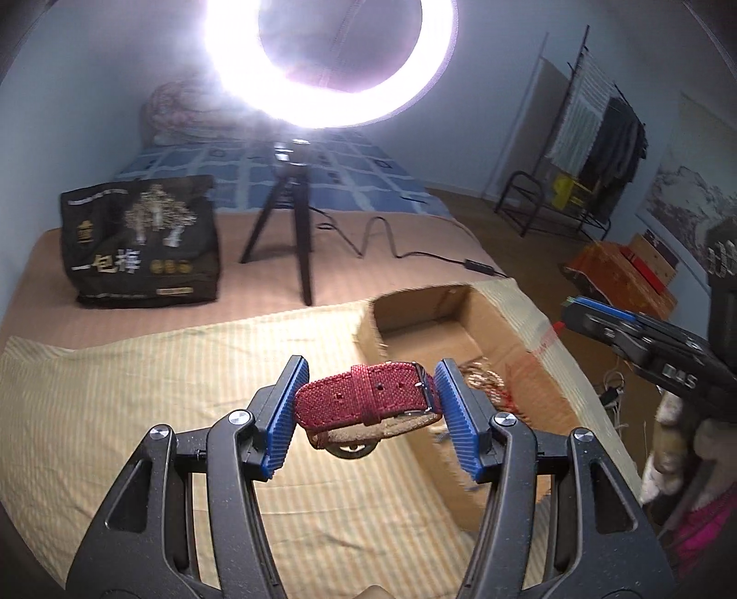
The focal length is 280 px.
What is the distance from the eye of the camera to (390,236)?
53.6 cm

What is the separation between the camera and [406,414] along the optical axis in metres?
0.092

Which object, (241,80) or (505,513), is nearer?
(505,513)

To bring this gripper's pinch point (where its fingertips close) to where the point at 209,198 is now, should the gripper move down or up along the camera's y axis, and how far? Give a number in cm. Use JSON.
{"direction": "up", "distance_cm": 13.8}

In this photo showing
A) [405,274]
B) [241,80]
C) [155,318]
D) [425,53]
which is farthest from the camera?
[405,274]

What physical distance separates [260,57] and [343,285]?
1.019ft

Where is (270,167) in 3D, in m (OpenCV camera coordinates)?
(-0.280, -0.347, 0.713)

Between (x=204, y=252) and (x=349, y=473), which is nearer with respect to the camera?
(x=349, y=473)

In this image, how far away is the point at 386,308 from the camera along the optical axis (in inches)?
12.44

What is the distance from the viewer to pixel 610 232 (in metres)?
2.157

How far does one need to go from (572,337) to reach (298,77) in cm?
133.5

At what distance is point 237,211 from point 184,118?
0.624 metres

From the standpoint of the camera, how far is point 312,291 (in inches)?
14.42

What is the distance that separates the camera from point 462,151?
1.721 meters

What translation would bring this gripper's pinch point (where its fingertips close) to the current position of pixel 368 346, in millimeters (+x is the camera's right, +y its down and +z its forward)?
(-1, 22, 158)

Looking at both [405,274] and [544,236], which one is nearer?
[405,274]

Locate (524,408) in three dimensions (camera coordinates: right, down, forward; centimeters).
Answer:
(19.4, 14.6, 29.6)

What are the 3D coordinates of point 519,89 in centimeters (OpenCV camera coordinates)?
(106.7, -143.0, 142.8)

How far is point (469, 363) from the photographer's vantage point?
335mm

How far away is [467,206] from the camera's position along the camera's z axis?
1802mm

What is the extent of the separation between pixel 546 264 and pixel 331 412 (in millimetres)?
1774

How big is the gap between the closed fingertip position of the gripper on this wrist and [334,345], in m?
0.192

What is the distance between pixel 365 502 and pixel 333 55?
419 millimetres

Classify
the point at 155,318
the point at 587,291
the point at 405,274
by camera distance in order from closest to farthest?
the point at 155,318 < the point at 405,274 < the point at 587,291

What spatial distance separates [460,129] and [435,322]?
5.658 feet

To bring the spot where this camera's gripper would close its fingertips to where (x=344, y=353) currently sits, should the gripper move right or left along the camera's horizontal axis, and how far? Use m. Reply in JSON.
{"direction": "left", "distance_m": 0.028}

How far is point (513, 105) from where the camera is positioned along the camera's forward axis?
151.9 cm
